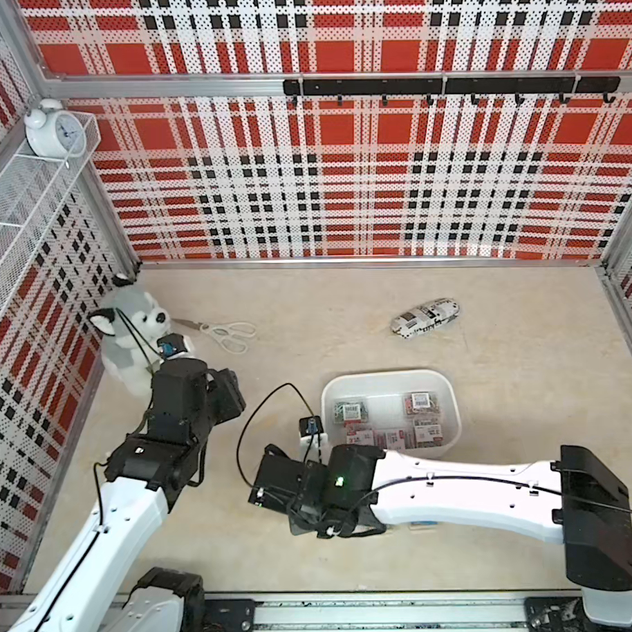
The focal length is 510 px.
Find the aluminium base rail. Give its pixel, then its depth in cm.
(328, 624), 76.0 cm
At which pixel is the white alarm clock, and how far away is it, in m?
(49, 131), 0.810 m
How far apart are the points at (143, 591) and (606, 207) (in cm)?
115.6
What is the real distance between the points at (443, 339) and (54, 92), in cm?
88.2
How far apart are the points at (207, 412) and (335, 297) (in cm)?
54.8
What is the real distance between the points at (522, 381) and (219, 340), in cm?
64.0
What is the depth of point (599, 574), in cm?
44.8
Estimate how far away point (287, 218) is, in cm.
120.9
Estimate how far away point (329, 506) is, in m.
0.52
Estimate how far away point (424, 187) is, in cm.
113.8
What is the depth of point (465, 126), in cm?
101.3
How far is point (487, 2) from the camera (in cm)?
82.6
